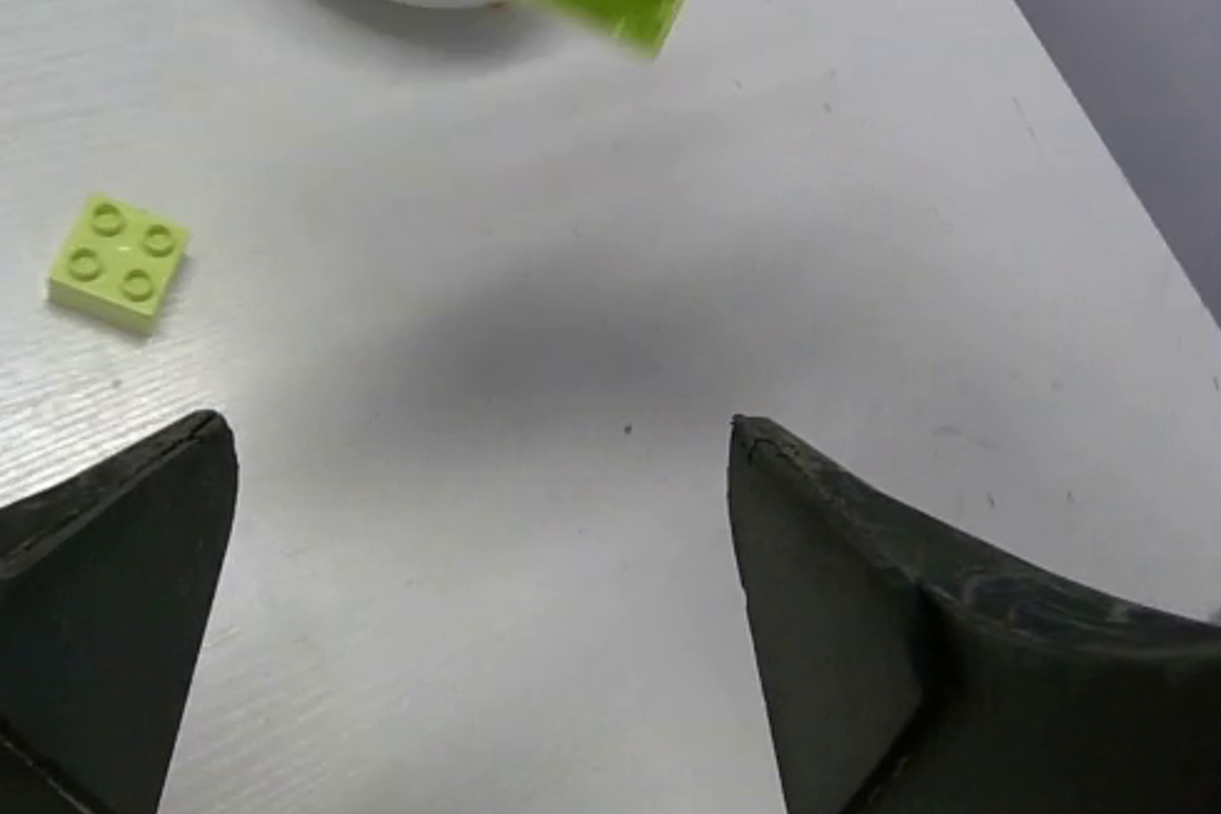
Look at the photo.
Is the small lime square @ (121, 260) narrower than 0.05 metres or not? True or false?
true
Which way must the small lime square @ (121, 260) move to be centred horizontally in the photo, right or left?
right
